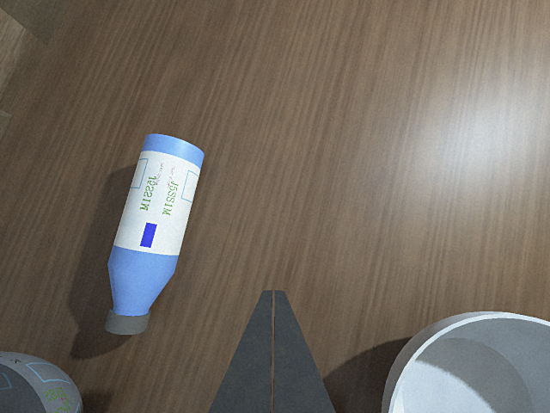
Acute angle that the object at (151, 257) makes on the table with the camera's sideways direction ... 79°
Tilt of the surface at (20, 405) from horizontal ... 2°
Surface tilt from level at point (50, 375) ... 69°
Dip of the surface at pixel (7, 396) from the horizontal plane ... 45°
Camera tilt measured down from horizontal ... 78°
